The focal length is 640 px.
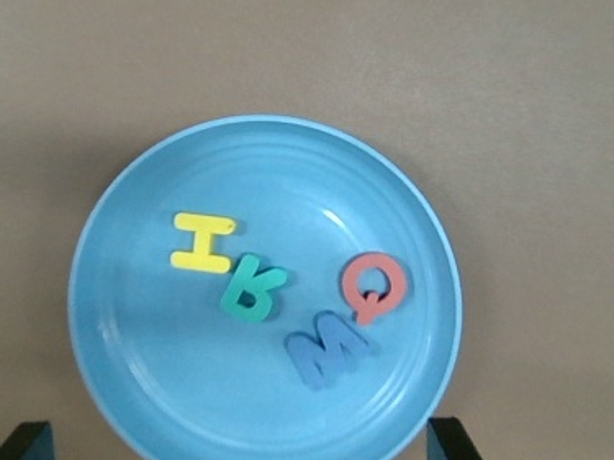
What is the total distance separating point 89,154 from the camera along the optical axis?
334 mm

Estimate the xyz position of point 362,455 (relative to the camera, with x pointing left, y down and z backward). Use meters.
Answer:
(-0.028, 0.115, -0.331)

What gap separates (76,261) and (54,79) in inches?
3.89

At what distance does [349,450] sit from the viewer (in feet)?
1.09

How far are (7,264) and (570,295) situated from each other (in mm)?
303

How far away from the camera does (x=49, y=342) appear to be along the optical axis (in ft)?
1.14

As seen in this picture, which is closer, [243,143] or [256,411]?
[243,143]

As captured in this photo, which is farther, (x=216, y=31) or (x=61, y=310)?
(x=61, y=310)

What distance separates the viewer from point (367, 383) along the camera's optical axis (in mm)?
337

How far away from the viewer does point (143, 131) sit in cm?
33.2

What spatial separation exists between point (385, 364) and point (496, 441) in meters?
0.08

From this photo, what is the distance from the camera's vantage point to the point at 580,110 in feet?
1.07

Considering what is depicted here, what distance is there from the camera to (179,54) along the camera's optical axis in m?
0.33

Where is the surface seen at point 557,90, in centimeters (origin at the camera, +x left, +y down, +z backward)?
(-12.8, -7.1, -32.4)

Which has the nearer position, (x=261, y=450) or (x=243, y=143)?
(x=243, y=143)

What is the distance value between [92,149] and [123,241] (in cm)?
5.3

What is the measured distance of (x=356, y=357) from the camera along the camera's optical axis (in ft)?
1.11

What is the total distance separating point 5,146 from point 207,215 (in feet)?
0.39

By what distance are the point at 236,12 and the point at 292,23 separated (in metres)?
0.03

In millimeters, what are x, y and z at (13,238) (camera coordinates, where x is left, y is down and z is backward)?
(161, 4, -341)

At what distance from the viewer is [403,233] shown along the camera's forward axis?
32.3cm
